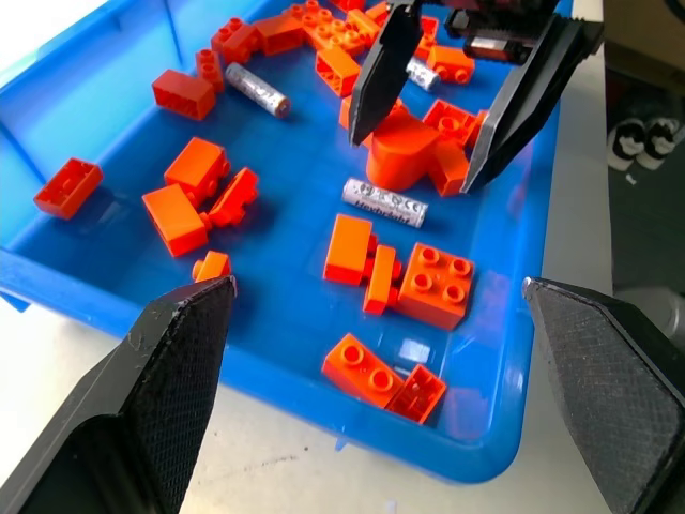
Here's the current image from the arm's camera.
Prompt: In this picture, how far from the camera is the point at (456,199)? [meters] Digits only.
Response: 0.239

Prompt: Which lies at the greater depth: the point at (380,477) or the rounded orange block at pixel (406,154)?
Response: rounded orange block at pixel (406,154)

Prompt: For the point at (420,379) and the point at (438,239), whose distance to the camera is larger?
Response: point at (438,239)

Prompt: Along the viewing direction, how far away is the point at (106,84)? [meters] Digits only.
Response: 0.203

